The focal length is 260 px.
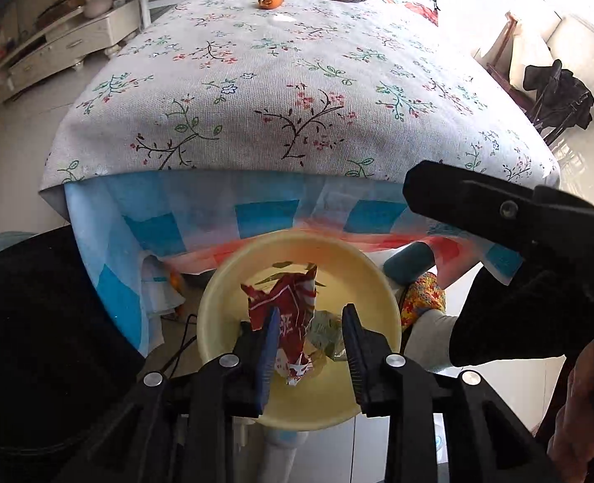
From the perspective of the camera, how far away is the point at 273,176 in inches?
6.68

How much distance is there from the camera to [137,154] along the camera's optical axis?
0.129m

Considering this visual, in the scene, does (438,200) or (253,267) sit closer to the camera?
(438,200)

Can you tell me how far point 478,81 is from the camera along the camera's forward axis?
0.721 ft

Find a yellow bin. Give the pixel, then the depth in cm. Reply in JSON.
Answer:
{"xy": [226, 277], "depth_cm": 26.7}

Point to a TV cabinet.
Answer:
(61,44)

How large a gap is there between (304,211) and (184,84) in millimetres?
147

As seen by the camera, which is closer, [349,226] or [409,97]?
[409,97]

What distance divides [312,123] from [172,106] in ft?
0.263

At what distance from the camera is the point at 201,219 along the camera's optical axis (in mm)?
209

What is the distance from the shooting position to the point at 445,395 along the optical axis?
0.059m

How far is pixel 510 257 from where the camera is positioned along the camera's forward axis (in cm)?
22.7

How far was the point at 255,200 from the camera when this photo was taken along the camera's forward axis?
0.203 m

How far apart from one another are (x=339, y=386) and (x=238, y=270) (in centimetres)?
19.4

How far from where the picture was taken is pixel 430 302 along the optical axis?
44.5 cm

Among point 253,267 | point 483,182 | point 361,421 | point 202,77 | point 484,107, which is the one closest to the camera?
point 483,182

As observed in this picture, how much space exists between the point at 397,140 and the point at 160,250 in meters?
0.229

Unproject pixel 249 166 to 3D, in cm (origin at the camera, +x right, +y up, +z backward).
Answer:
(-2.8, 4.4, -14.6)

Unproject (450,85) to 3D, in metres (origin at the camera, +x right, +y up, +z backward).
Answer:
(0.148, 0.156, -0.185)
